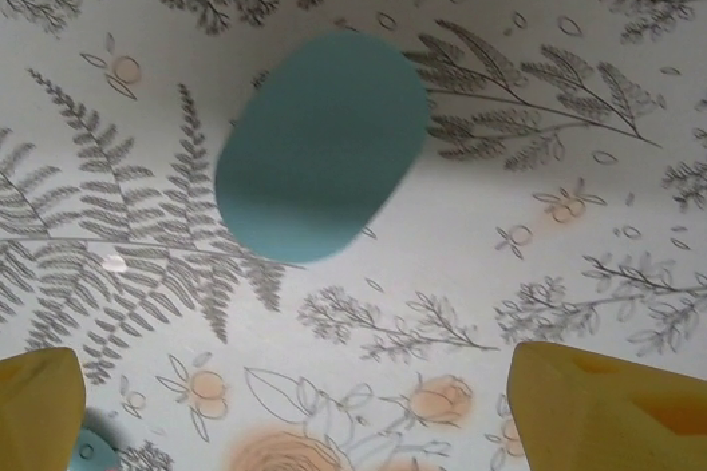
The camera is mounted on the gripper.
**Is the tiny teal earbud at (93, 462) lost if only the left half of the frame is kept?
(1) no
(2) yes**
(1) no

**To drag the tiny teal earbud at (93, 462) toward the centre of the photo, which way should it be pulled, left or right?
(1) left
(2) right**
(2) right

